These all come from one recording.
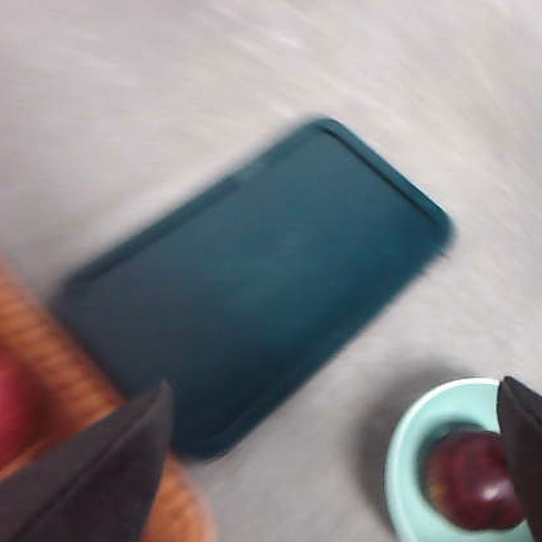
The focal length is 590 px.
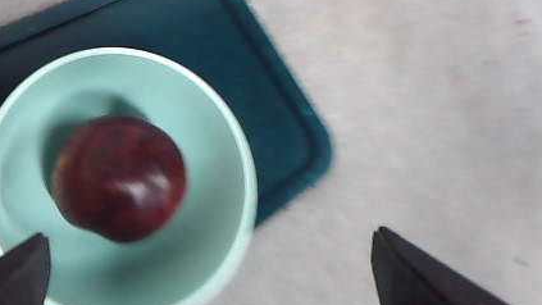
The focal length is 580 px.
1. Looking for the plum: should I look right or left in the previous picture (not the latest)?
right
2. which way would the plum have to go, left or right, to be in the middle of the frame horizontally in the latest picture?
right
